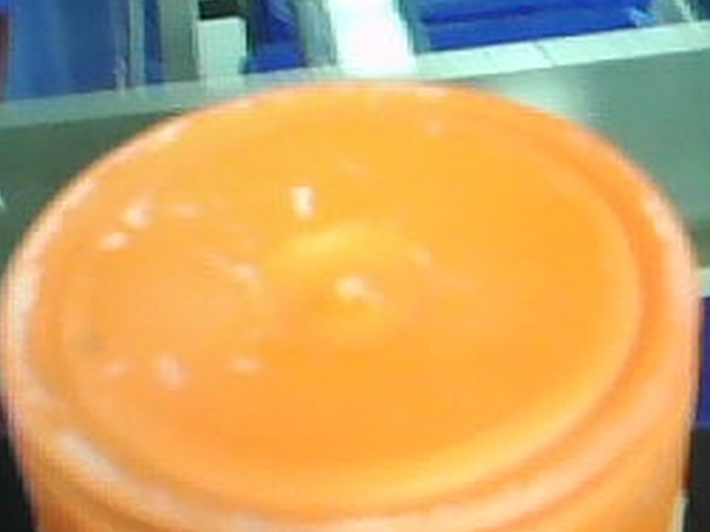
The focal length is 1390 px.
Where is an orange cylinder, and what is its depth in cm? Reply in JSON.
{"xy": [343, 357], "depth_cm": 8.5}
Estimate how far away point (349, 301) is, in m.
0.089
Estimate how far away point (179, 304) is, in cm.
9.0
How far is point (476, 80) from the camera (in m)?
0.380
